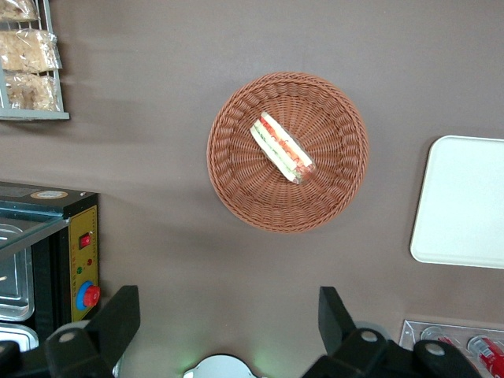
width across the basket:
0.29 m.
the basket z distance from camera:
0.58 m.
